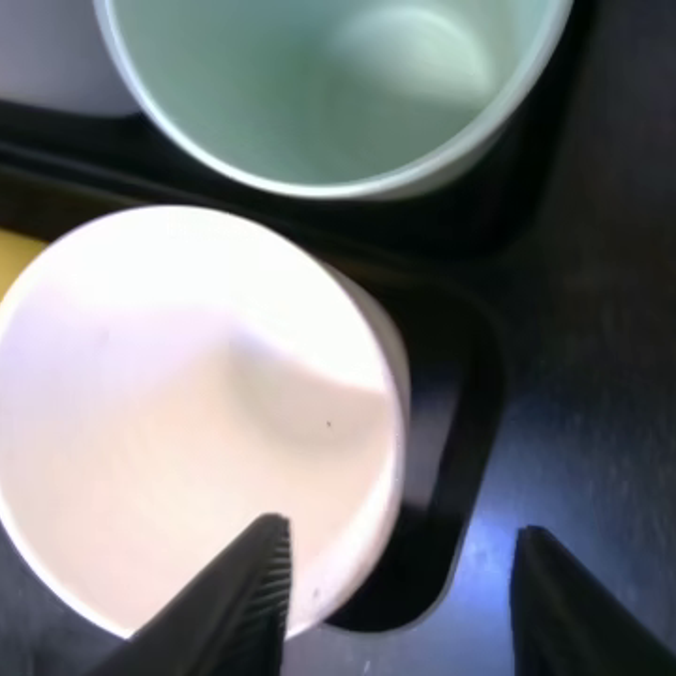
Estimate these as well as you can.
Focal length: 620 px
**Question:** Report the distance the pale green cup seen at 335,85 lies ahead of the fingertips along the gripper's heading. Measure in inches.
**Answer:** about 4.8 inches

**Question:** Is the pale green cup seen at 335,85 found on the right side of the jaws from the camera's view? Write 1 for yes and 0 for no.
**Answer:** 0

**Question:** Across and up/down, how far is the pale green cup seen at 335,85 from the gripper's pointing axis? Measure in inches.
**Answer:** left by 0.9 inches, up by 2.2 inches

